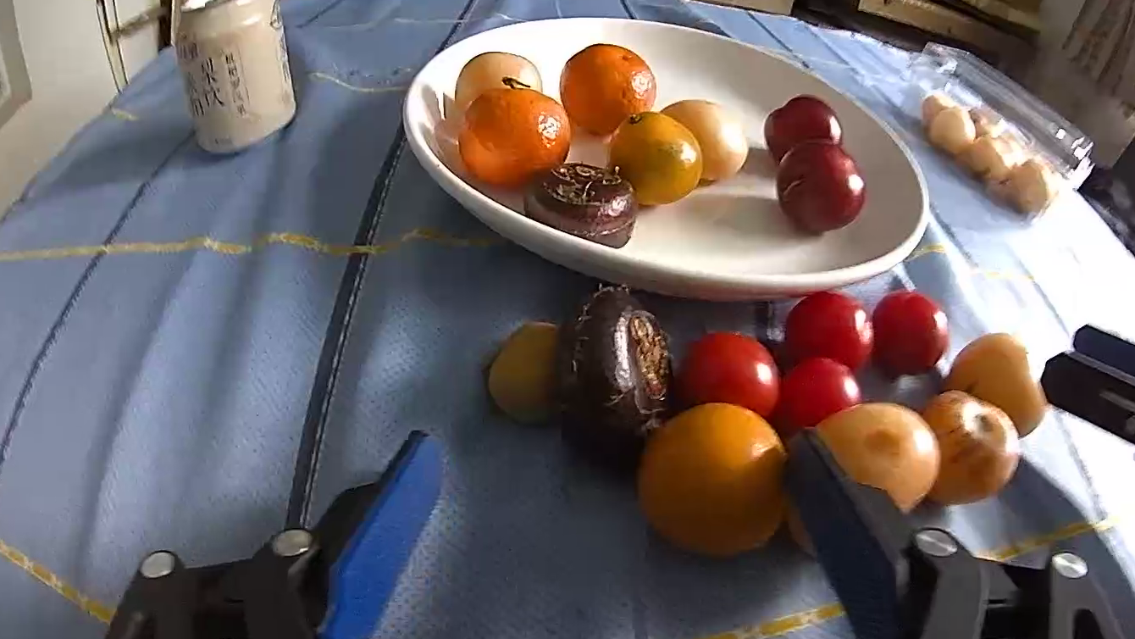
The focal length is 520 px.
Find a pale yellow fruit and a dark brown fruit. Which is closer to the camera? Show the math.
Pale yellow fruit: pixel (990, 369), depth ≈ 15.1 cm
Dark brown fruit: pixel (585, 201), depth ≈ 17.5 cm
Compare the depths: 15.1 < 17.5
Answer: pale yellow fruit
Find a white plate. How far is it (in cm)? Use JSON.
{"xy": [722, 243], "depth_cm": 21.0}
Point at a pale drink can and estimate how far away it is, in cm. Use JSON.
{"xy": [228, 40], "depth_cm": 18.4}
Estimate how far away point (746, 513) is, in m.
0.11
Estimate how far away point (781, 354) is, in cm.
18.0
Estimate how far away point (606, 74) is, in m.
0.23
